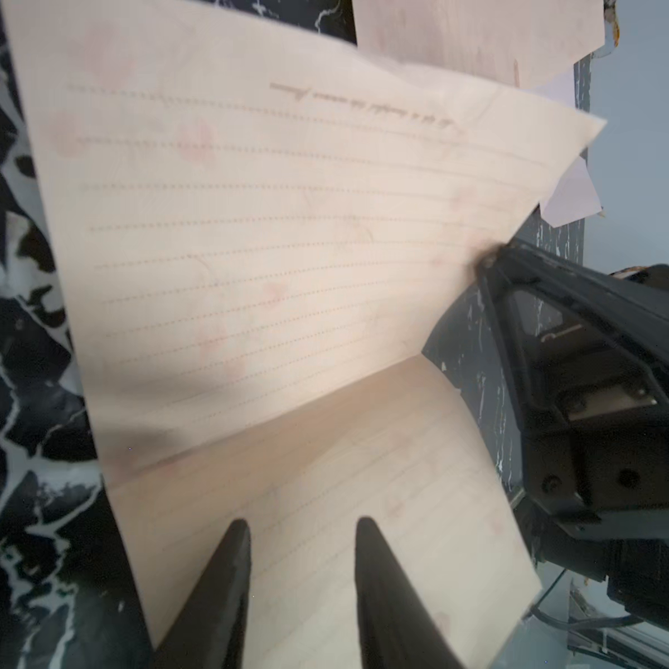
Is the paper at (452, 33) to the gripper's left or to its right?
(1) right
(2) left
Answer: 1
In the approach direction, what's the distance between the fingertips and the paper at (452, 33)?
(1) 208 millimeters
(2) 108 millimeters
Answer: 1
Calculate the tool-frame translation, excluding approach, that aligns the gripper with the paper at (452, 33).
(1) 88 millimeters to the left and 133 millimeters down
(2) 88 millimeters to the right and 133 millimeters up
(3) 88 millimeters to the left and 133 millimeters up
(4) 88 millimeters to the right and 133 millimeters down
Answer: 2
